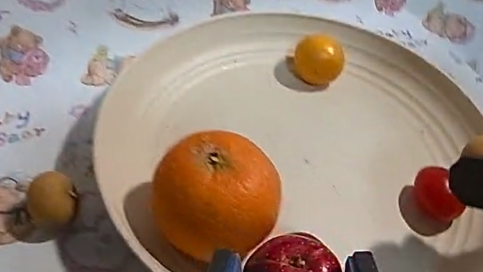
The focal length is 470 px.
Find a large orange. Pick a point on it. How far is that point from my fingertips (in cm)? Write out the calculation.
Where the fingertips would meet: pixel (286, 264), depth: about 13.1 cm
Large orange: pixel (215, 194), depth: about 15.9 cm
Forward = object depth - fingertip depth = 15.9 - 13.1 = 2.8 cm
Right of the fingertips: about -2.4 cm
Down from the fingertips: about -1.7 cm
Straight-line distance = sqrt(forward^2 + right^2 + down^2) = sqrt(2.8^2 + (-2.4)^2 + (-1.7)^2) = 4.1 cm
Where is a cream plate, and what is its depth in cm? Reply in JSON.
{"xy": [367, 122], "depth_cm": 25.3}
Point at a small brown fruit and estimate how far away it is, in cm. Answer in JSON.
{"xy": [51, 198], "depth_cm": 17.1}
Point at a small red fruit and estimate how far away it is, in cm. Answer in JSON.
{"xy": [435, 192], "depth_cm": 20.6}
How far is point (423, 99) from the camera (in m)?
0.27
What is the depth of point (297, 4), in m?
0.31
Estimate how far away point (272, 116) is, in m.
0.24
